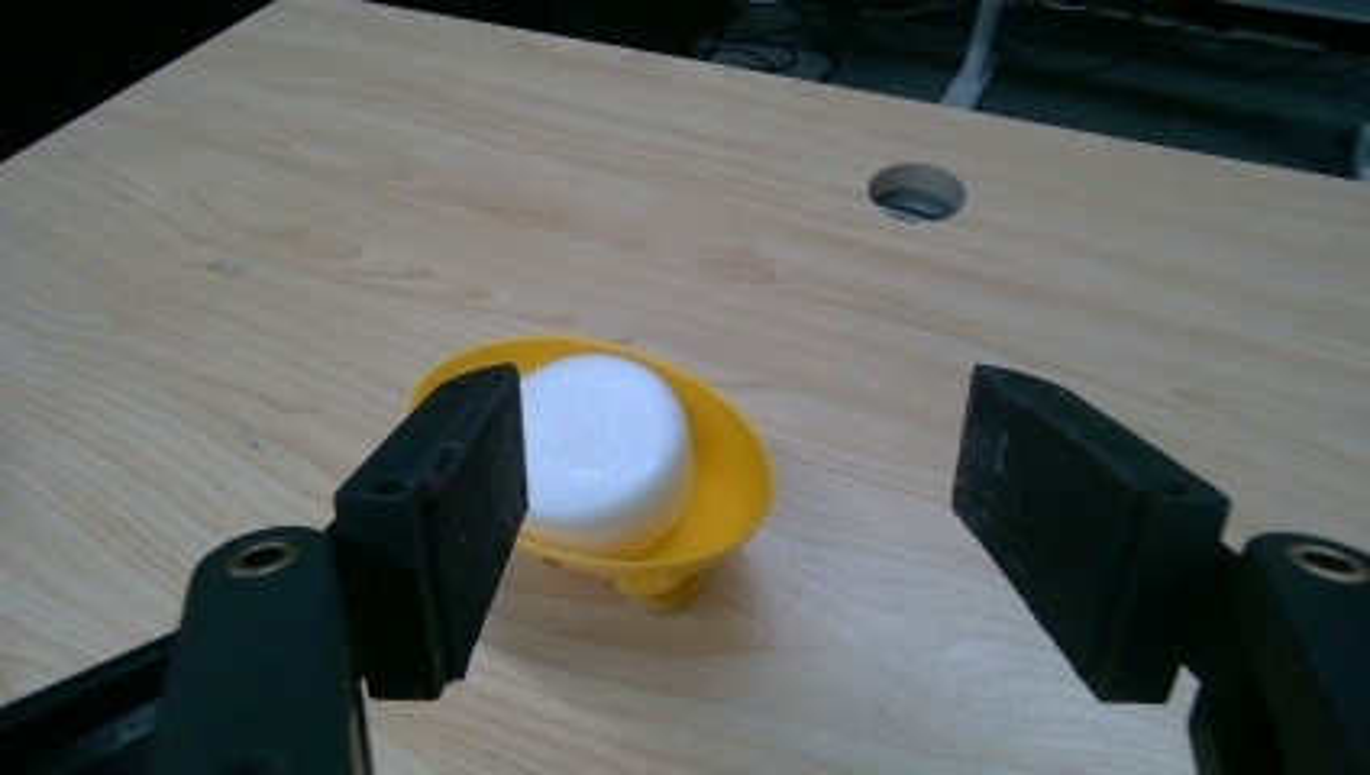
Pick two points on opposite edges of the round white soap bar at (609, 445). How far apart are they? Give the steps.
Real span ≈ 6.4 cm
Opposite edges: (609, 356), (609, 553)
Span in the image = 553 - 356 = 197 px
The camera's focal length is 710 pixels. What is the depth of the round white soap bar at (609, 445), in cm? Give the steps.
Distance = focal length × real span / span in the image = 710 × 6.4 / 197 = 23.1 cm
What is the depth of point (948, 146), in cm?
39.3
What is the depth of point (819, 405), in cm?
29.2
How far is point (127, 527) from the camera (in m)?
0.282
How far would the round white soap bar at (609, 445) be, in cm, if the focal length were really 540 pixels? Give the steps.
Distance = focal length × real span / span in the image = 540 × 6.4 / 197 = 17.5 cm
